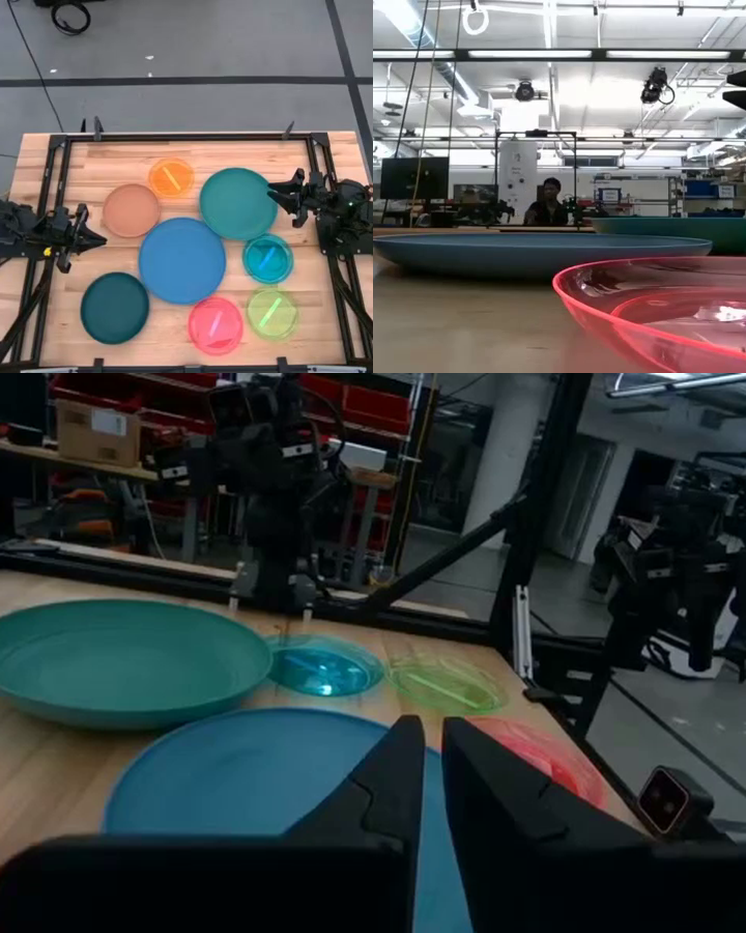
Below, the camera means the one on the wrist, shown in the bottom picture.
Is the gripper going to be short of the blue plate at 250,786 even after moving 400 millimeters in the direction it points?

No.

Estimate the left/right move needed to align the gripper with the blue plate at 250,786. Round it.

Left 12 centimeters.

